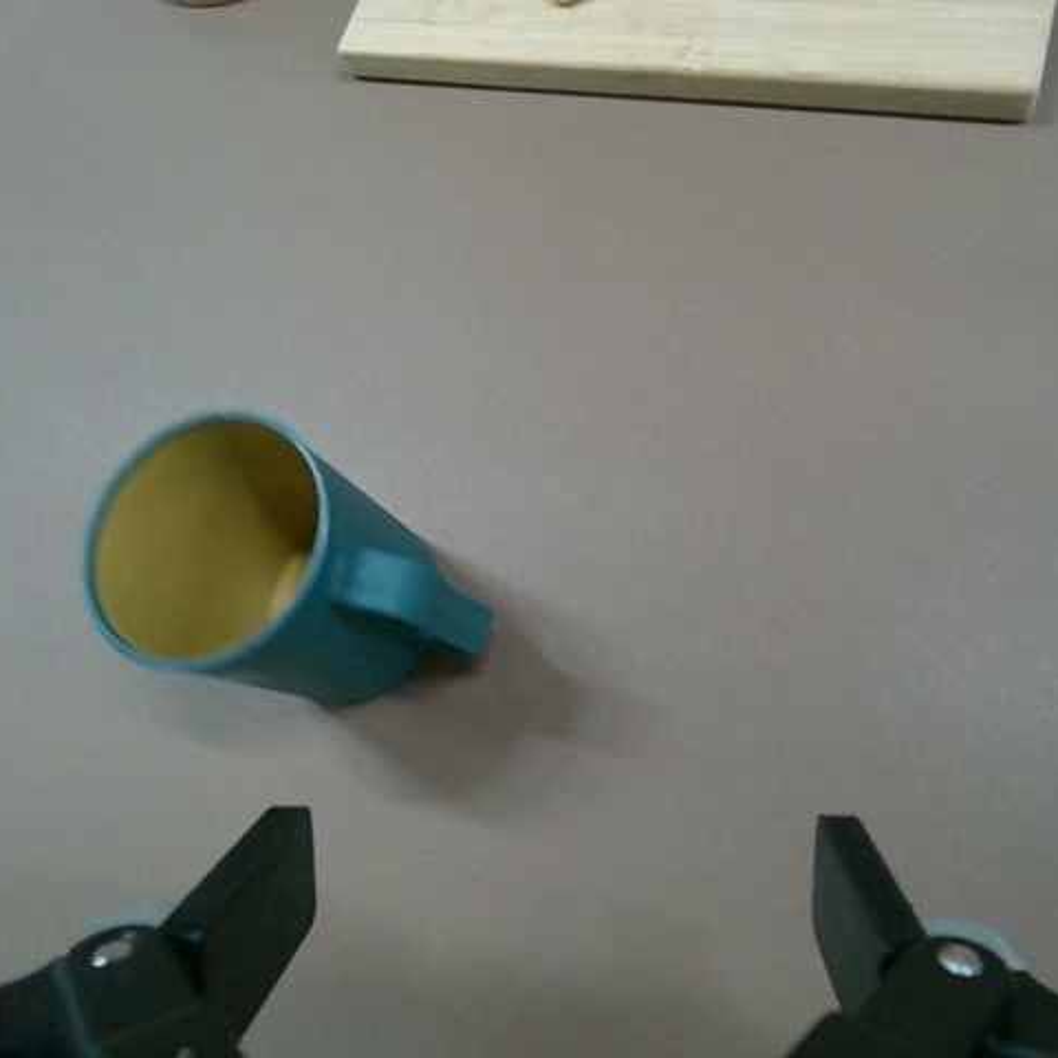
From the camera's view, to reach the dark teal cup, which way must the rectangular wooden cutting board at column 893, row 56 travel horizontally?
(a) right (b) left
b
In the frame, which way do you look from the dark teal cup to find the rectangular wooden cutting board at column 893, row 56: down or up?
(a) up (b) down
a
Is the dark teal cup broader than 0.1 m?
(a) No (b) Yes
a
